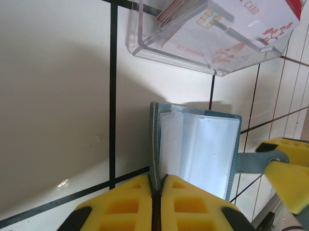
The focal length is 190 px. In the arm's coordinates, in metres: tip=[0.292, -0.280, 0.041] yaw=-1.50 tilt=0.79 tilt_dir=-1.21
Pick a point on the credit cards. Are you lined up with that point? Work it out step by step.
Credit cards: pixel (231, 24)
Spot straight below the gripper: (119, 162)
Offset right in the image ≈ 0.051 m
Offset up in the image ≈ 0.080 m
Image right, in the arm's axes = (cos(yaw), sin(yaw)) = (cos(-1.50), sin(-1.50)) = (0.071, -0.997)
Image up, in the arm's axes = (-sin(yaw), cos(yaw)) = (0.997, 0.071)
Move = offset right × image right + offset up × image up = 0.051 × (0.071, -0.997) + 0.080 × (0.997, 0.071) = (0.083, -0.045) m
Goal = tip + move = (0.292, -0.280) + (0.083, -0.045) = (0.375, -0.325) m
Distance to move = √(0.083² + (-0.045)²) = 0.094 m
Lined up (within 0.02 m)? 0.094 ≥ 0.02, so no
